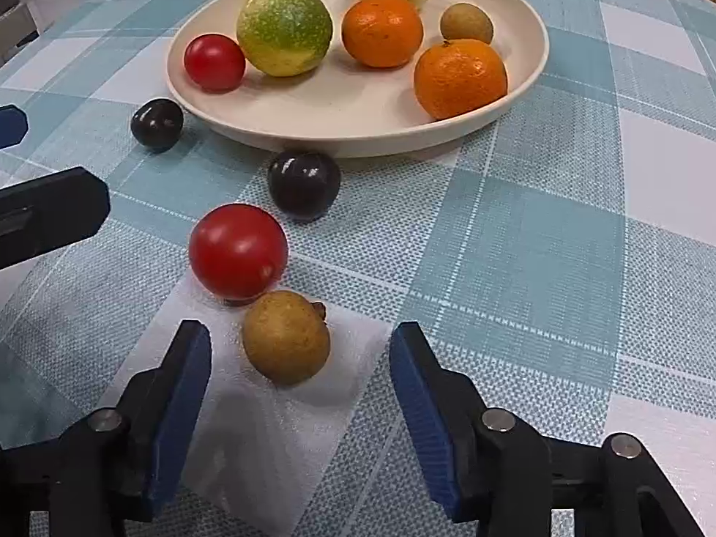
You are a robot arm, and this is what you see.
Q: distance the small brown fruit at (282, 332) and the red tomato at (238, 249)
A. 0.01 meters B. 0.03 meters
A: B.
Q: In this image, is the small brown fruit at (282, 332) narrower than 0.05 meters?
A. No B. Yes
A: B.
Q: Of the cream plate and the small brown fruit at (282, 332), which one is farther from the camera?
A. the cream plate B. the small brown fruit
A: A.
